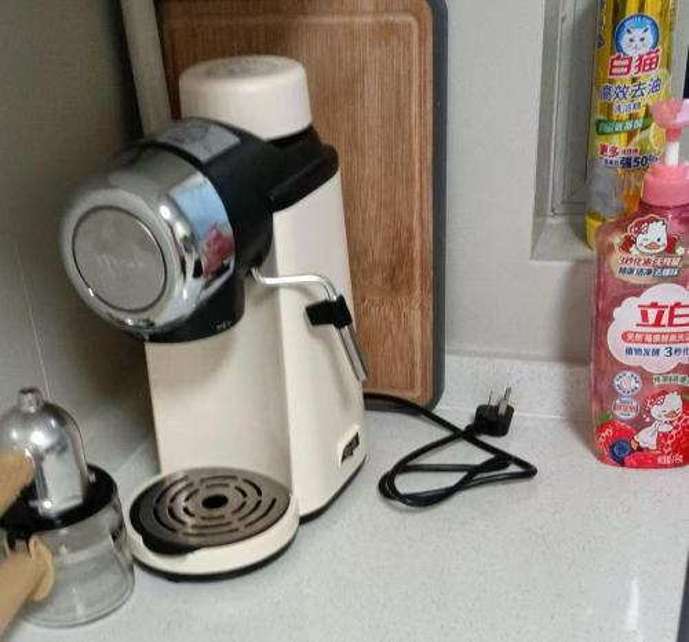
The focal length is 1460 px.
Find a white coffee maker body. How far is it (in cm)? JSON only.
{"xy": [258, 358], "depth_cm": 97.5}
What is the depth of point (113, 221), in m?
0.859
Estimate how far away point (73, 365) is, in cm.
104.7
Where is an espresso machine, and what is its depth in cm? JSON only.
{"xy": [230, 313], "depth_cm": 92.0}
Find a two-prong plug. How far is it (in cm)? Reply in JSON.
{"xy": [494, 416], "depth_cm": 109.4}
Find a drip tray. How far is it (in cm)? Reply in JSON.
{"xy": [206, 509], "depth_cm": 98.9}
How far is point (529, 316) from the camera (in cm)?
112.0
